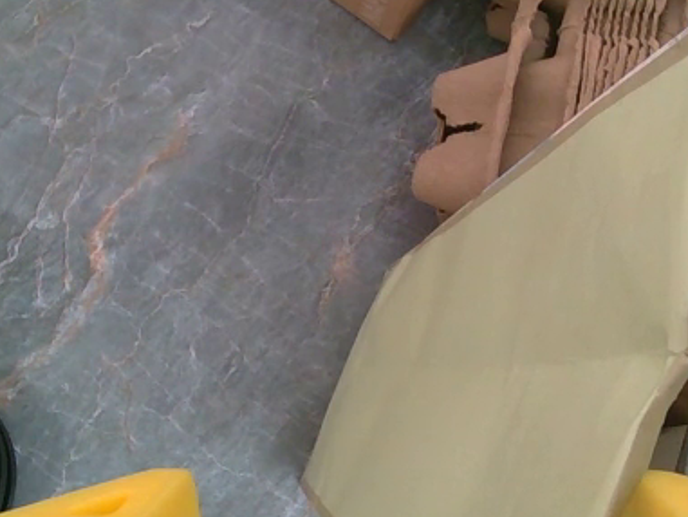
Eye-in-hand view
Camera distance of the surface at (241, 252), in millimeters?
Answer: 346 mm or so.
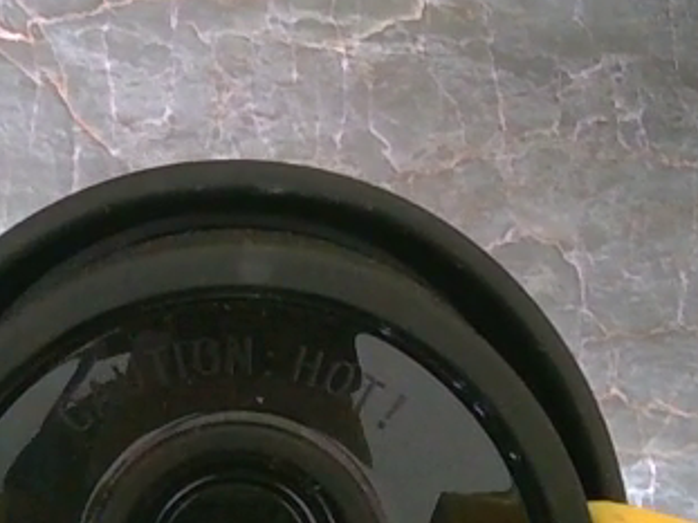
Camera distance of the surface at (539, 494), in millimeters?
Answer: 87 mm or so.
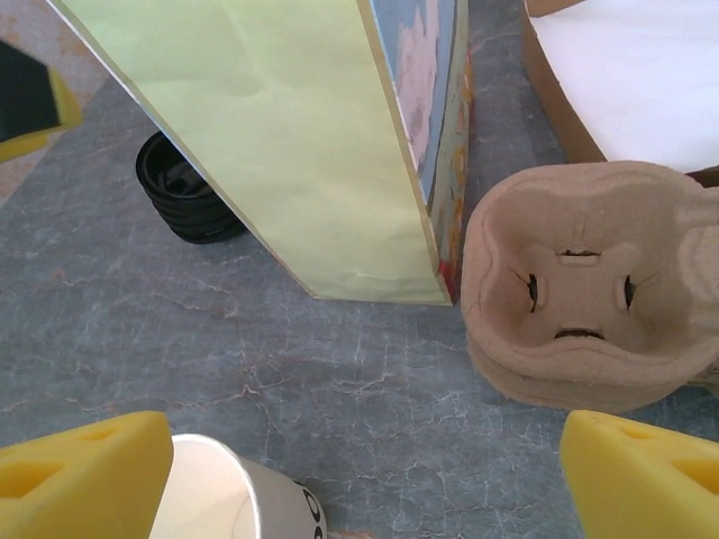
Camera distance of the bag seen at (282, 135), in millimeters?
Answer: 189 mm or so.
